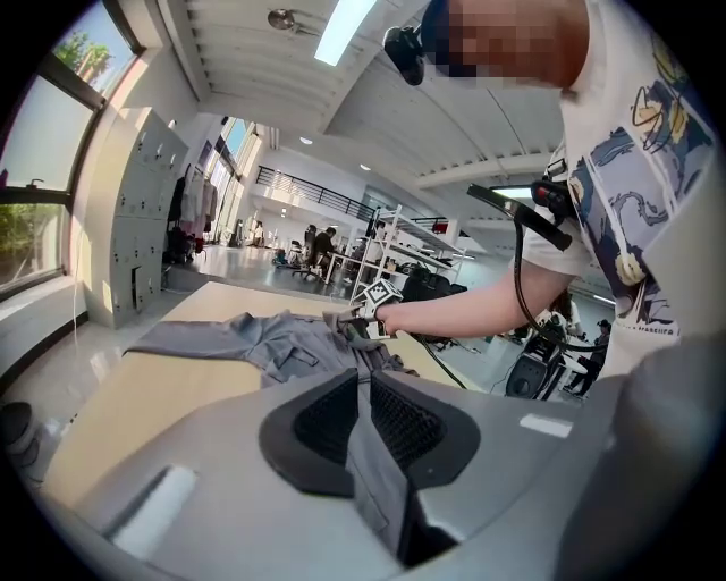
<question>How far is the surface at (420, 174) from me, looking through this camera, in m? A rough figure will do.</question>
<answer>2.74 metres</answer>
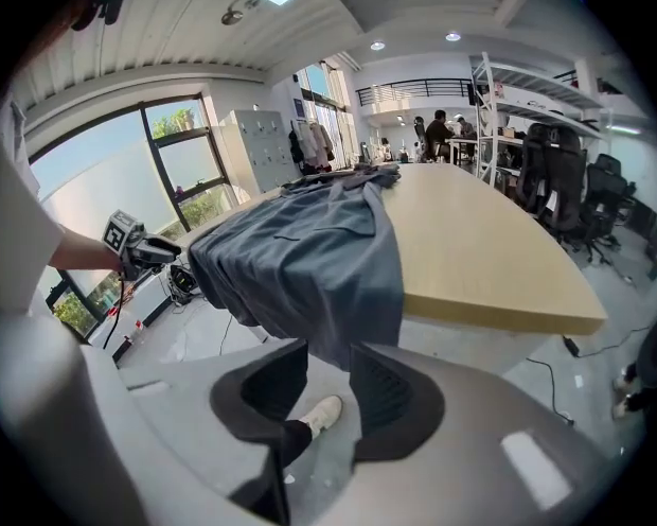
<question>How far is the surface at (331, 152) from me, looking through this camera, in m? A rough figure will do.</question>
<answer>3.37 metres</answer>
